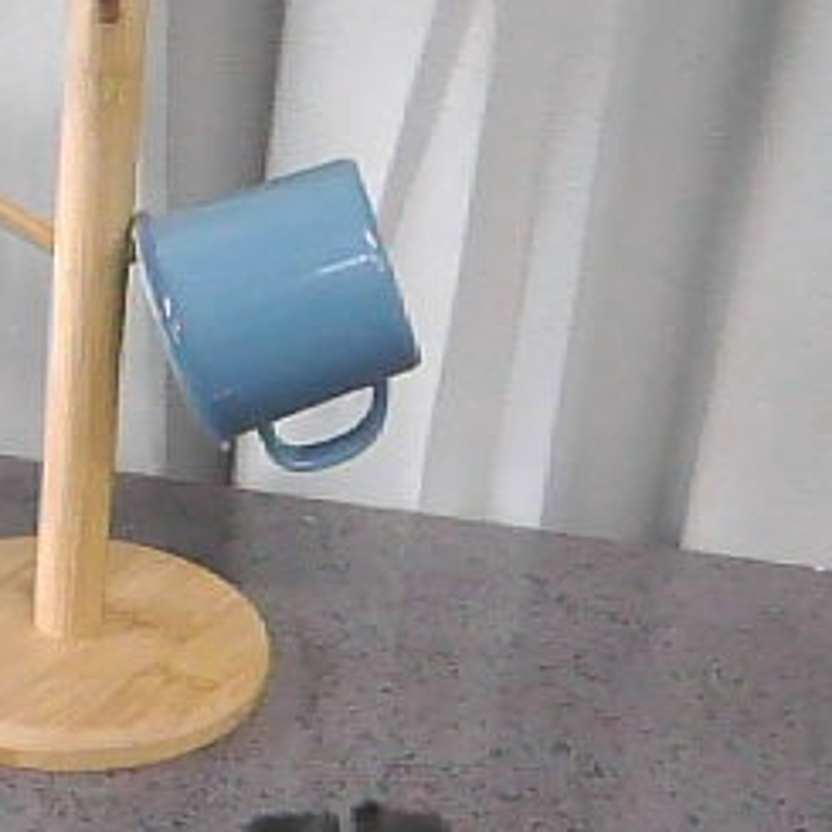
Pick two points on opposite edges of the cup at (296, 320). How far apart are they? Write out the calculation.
True size: about 6.7 cm
Endpoints: (170, 362), (396, 287)
Size in pixels = sqrt((396 - 170)^2 + (362 - 287)^2) = 238 px
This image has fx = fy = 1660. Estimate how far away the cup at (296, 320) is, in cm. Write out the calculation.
Distance = focal length * true size / size in pixels = 1660 * 6.7 / 238 = 46.7 cm
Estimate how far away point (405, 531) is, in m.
0.663
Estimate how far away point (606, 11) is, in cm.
58.9
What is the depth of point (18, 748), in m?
0.482
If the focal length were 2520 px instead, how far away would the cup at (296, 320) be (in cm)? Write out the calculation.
Distance = focal length * true size / size in pixels = 2520 * 6.7 / 238 = 70.9 cm
